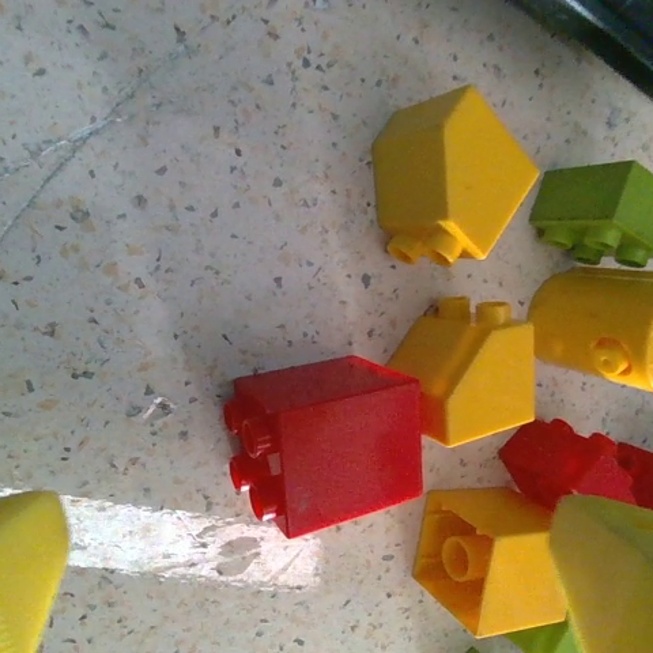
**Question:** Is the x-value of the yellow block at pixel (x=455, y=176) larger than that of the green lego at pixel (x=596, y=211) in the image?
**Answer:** No

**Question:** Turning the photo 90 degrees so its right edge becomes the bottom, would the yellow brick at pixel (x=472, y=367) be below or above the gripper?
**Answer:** Below

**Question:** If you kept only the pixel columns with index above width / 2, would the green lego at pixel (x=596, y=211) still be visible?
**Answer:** Yes

